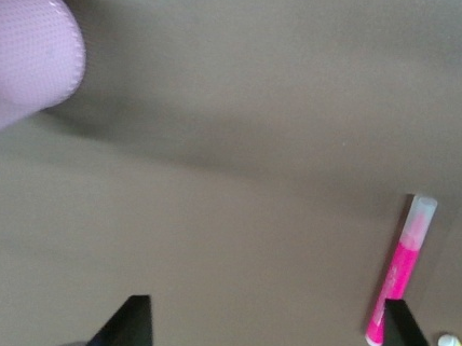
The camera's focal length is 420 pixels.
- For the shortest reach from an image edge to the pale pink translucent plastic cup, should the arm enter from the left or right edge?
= left
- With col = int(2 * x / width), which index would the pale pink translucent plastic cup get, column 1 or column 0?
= column 0
